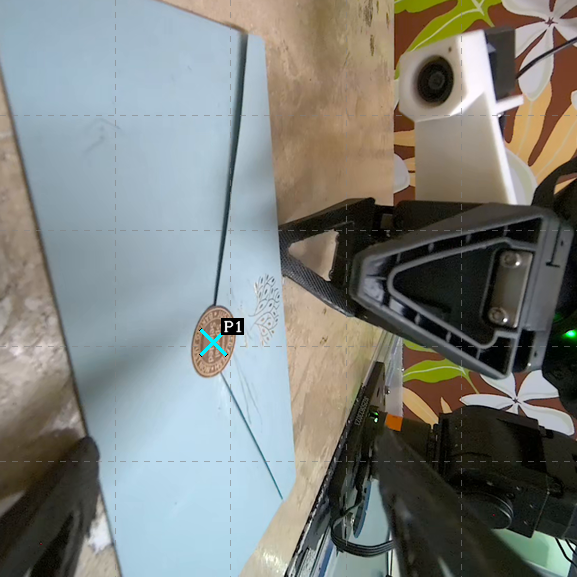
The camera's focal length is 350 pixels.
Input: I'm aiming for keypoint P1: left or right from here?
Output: left
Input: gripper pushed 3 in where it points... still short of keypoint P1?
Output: nope
